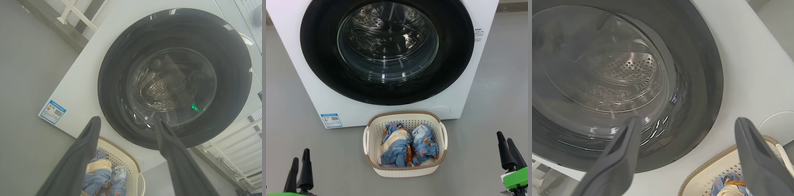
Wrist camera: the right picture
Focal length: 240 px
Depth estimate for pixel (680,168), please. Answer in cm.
about 61.7cm
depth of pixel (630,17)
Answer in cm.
about 38.3cm
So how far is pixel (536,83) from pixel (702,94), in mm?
about 339mm
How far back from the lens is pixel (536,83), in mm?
about 504mm
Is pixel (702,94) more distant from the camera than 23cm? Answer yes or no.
yes
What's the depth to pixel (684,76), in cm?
about 42.5cm
